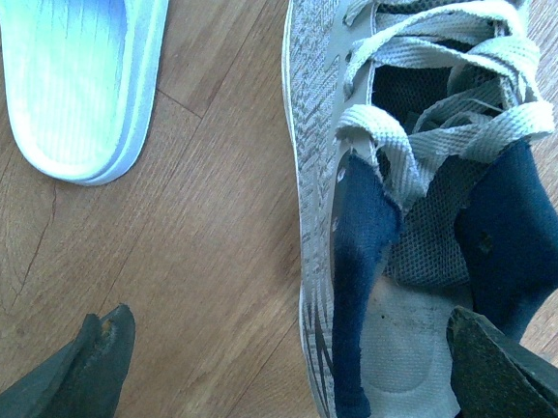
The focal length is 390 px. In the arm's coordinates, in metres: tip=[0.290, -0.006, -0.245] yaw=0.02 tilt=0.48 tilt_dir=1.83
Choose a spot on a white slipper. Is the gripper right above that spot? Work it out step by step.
White slipper: at (82, 57)
Spot straight below the gripper: (291, 264)
Gap right in the image: about -0.114 m
Gap up in the image: about 0.108 m
Image right, in the arm's axes = (cos(yaw), sin(yaw)) = (cos(0.02), sin(0.02)) = (1.000, 0.020)
Image up, in the arm's axes = (-sin(yaw), cos(yaw)) = (-0.020, 1.000)
Move = gap right * image right + gap up * image up = -0.114 * (1.000, 0.020) + 0.108 * (-0.020, 1.000) = (-0.116, 0.106) m
Target = tip + move = (0.290, -0.006) + (-0.116, 0.106) = (0.174, 0.100) m
Distance to move = sqrt((-0.116)^2 + 0.106^2) = 0.157 m
Lined up (within 0.02 m)? 0.157 >= 0.02, so no
